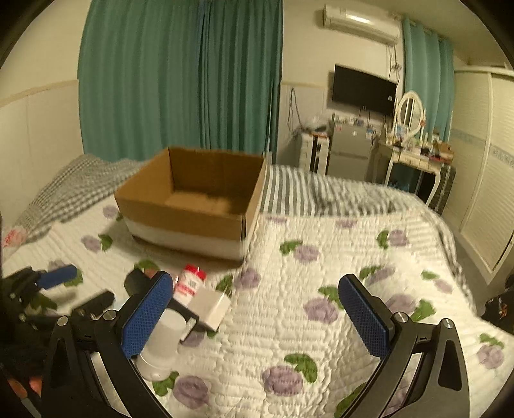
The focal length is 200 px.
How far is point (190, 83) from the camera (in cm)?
169.8
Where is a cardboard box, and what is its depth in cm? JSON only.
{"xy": [195, 201], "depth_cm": 42.5}
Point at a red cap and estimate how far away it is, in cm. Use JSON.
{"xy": [190, 267], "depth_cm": 27.8}
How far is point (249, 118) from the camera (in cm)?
205.2
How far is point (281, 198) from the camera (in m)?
0.458
